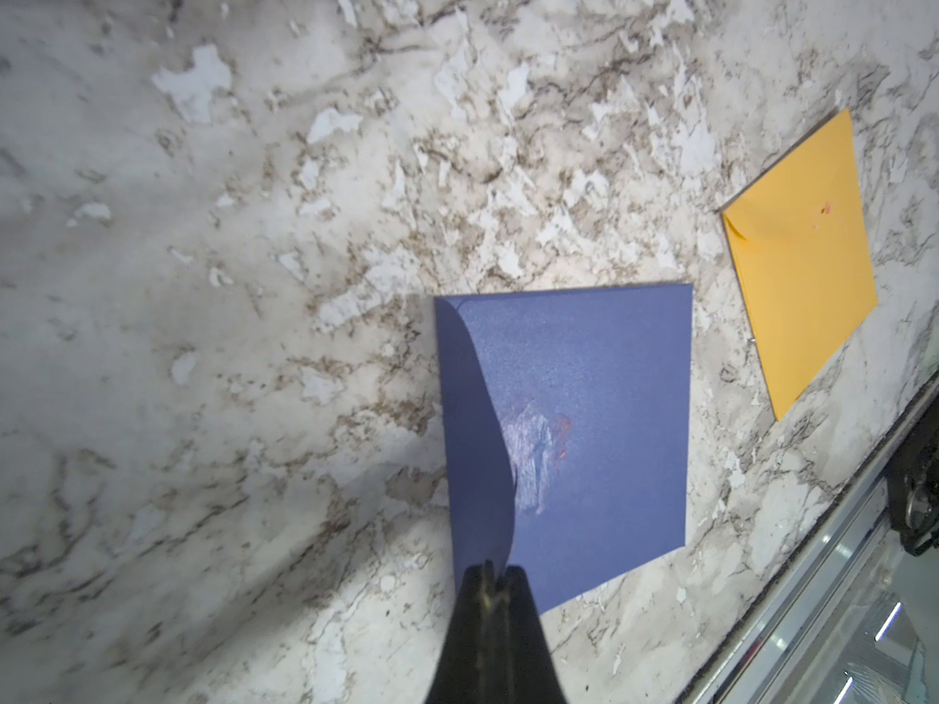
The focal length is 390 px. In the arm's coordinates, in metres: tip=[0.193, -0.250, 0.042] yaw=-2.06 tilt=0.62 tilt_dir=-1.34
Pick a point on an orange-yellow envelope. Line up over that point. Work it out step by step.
Orange-yellow envelope: at (795, 218)
Where the gripper would land: (438, 524)
Gap right in the picture: about 0.182 m
Gap up in the picture: about 0.107 m
Picture right, in the arm's axes = (cos(yaw), sin(yaw)) = (cos(-2.06), sin(-2.06)) = (-0.470, -0.883)
Picture up, in the arm's axes = (-sin(yaw), cos(yaw)) = (0.883, -0.470)
Move = gap right * picture right + gap up * picture up = 0.182 * (-0.470, -0.883) + 0.107 * (0.883, -0.470) = (0.009, -0.211) m
New position = tip + move = (0.193, -0.250) + (0.009, -0.211) = (0.202, -0.461) m
Distance to move = sqrt(0.009^2 + (-0.211)^2) = 0.211 m
Lined up to begin with (within 0.02 m)? 0.211 >= 0.02, so no
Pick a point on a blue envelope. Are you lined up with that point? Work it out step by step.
Blue envelope: at (564, 368)
Where the gripper would land: (438, 524)
Gap right in the picture: about 0.045 m
Gap up in the picture: about 0.045 m
Picture right, in the arm's axes = (cos(yaw), sin(yaw)) = (cos(-2.06), sin(-2.06)) = (-0.470, -0.883)
Picture up, in the arm's axes = (-sin(yaw), cos(yaw)) = (0.883, -0.470)
Move = gap right * picture right + gap up * picture up = 0.045 * (-0.470, -0.883) + 0.045 * (0.883, -0.470) = (0.019, -0.061) m
New position = tip + move = (0.193, -0.250) + (0.019, -0.061) = (0.212, -0.311) m
Distance to move = sqrt(0.019^2 + (-0.061)^2) = 0.064 m
Lined up (within 0.02 m)? 0.064 >= 0.02, so no
